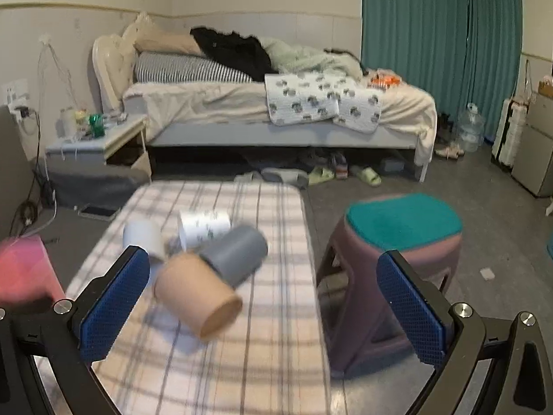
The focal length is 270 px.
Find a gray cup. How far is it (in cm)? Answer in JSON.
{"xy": [236, 254], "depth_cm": 36.8}
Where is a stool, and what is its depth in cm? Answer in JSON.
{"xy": [361, 279], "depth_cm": 53.0}
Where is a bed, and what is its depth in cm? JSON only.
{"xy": [264, 107], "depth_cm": 150.2}
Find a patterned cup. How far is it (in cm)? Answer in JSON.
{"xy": [205, 222], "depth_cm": 43.3}
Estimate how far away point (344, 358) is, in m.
0.610
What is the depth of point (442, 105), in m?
2.898
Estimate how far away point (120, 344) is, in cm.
26.8
